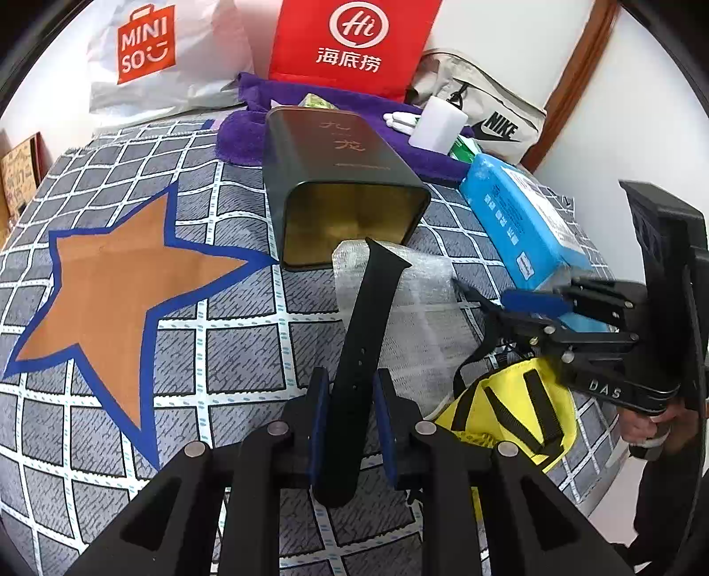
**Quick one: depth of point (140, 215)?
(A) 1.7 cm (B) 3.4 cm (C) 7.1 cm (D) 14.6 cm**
D

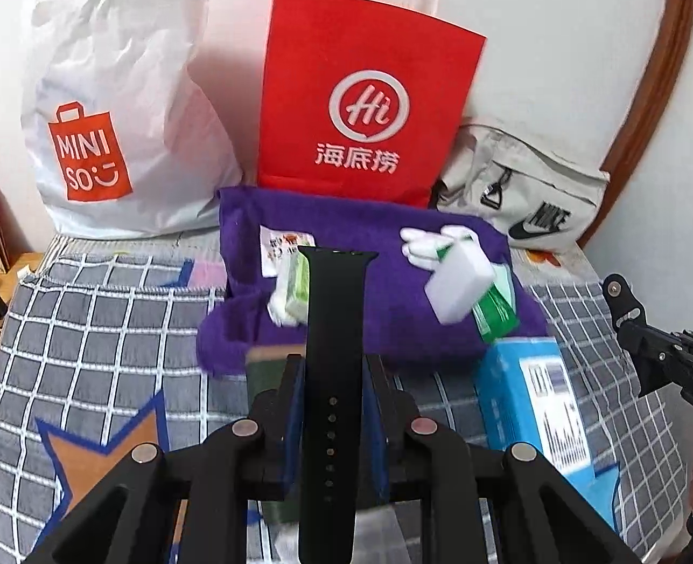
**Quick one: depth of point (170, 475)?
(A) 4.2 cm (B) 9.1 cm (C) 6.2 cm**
C

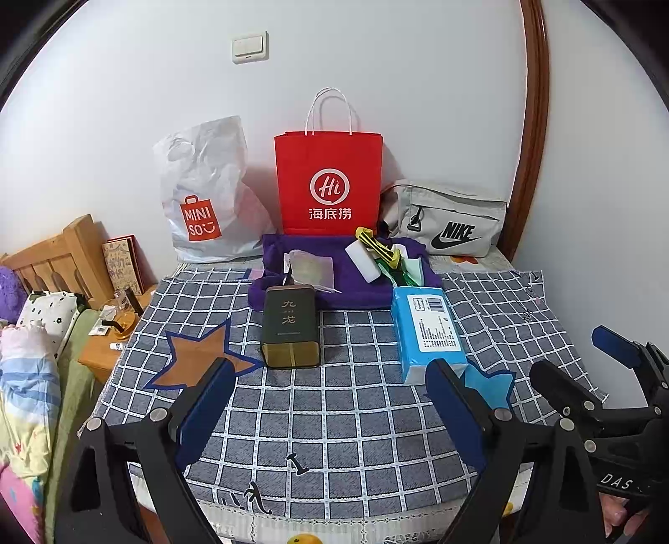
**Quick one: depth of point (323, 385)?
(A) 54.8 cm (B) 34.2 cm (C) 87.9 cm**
B

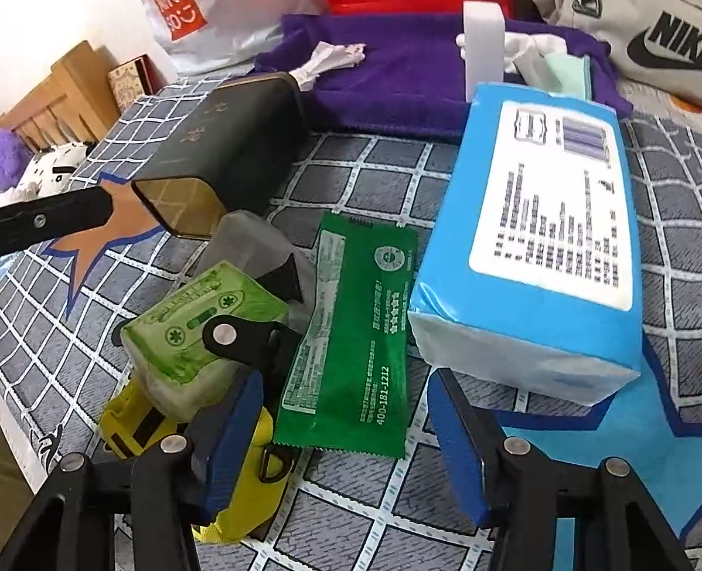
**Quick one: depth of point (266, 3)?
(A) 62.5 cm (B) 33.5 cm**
B

